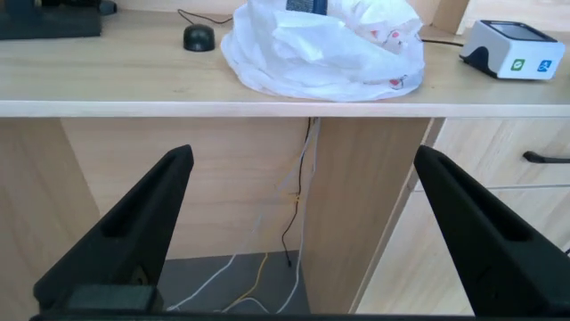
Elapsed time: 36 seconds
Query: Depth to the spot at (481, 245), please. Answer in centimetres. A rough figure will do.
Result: 9
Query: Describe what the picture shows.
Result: An open black gripper faces a light wooden desk with a white plastic bag, a mouse and a small white device on top, and cables hanging down below.
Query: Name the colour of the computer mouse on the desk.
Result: The computer mouse is black.
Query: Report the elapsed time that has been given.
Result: The elapsed time is 36 seconds.
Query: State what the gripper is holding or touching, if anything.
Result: Nothing, it is empty.
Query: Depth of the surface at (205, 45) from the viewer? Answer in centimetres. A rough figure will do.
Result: 48
